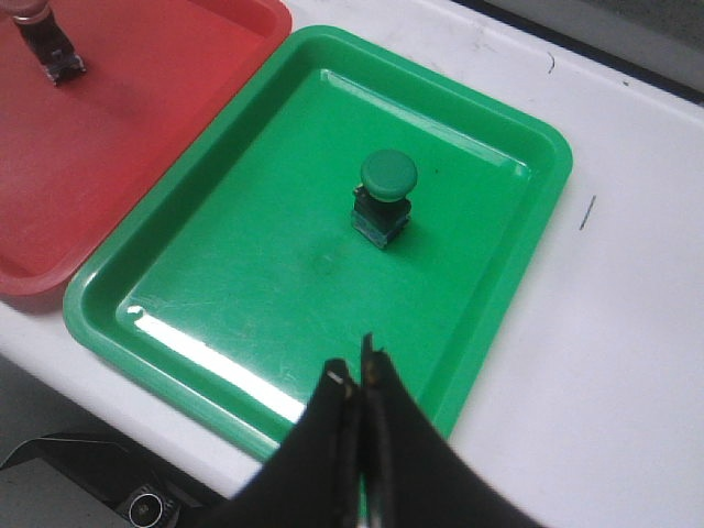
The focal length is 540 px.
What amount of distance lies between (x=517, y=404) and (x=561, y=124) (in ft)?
0.83

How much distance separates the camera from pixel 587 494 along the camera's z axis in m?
0.35

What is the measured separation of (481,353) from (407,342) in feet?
0.17

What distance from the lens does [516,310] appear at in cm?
40.0

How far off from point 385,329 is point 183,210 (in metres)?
0.17

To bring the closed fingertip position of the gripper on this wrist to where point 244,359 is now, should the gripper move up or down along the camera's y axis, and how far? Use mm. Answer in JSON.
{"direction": "down", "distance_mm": 41}

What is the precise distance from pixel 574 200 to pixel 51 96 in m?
0.44

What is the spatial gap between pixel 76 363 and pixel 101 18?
1.042ft

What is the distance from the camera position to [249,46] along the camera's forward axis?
49.2 centimetres

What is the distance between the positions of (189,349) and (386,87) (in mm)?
272

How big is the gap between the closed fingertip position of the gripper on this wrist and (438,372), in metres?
0.26

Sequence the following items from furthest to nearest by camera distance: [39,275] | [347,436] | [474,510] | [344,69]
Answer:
1. [344,69]
2. [39,275]
3. [347,436]
4. [474,510]

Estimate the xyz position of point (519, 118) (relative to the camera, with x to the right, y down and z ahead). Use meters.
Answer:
(0.139, -0.108, 0.441)

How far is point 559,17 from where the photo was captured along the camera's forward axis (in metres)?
0.51

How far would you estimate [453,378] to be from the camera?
0.34 meters

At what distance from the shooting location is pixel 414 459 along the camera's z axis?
0.07 m

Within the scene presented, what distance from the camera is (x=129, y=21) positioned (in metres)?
0.49

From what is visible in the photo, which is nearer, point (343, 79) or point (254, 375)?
point (254, 375)

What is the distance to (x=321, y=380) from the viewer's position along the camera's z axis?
0.336 ft

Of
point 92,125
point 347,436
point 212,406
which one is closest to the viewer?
point 347,436

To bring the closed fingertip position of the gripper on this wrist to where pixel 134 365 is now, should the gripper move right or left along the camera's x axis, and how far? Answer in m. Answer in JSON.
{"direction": "left", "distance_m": 0.135}

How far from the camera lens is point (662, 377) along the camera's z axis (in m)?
0.39

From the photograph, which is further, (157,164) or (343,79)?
(343,79)

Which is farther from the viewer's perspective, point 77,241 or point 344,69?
point 344,69

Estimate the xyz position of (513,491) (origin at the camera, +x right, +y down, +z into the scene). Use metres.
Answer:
(0.104, 0.152, 0.345)

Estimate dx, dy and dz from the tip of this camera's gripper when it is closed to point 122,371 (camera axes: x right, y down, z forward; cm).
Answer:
(-14.2, 4.2, 21.9)

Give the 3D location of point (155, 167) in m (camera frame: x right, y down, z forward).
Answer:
(-0.141, -0.061, 0.397)
